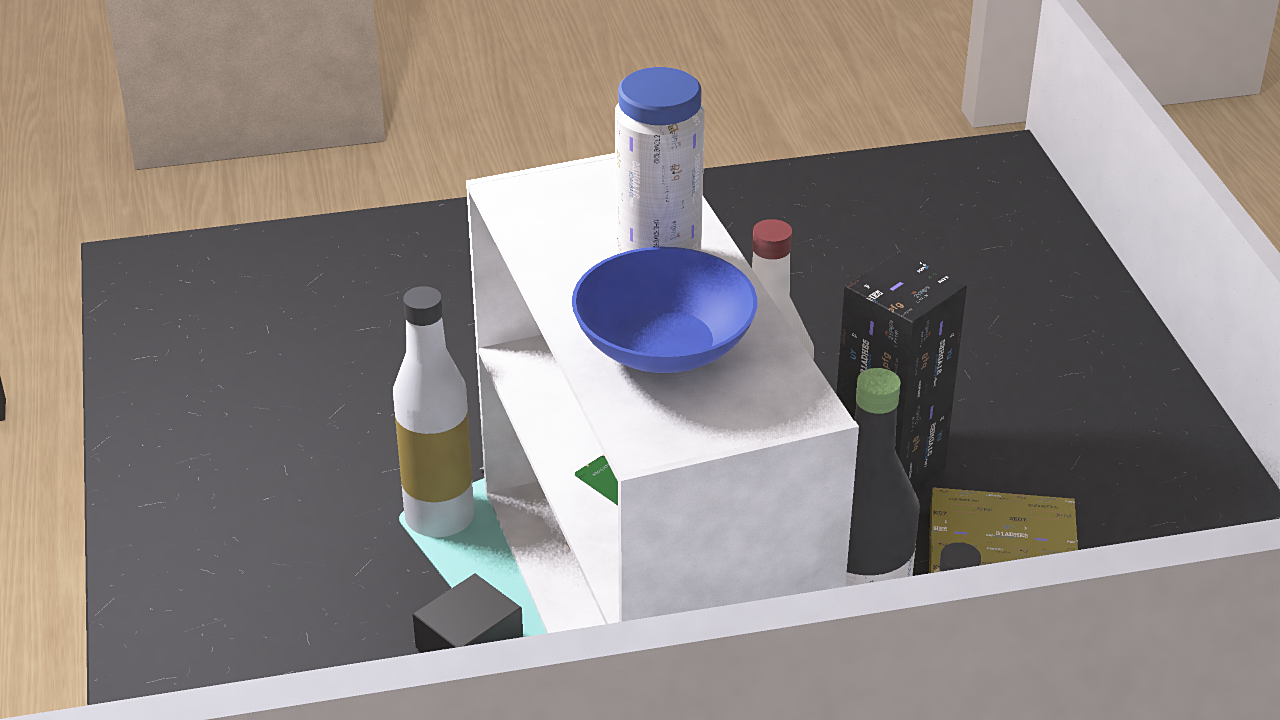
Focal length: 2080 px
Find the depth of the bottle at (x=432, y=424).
about 5.5 ft
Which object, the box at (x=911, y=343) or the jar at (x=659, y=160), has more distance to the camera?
the box
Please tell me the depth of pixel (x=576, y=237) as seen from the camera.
about 5.1 ft
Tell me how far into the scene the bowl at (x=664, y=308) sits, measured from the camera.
about 4.8 ft
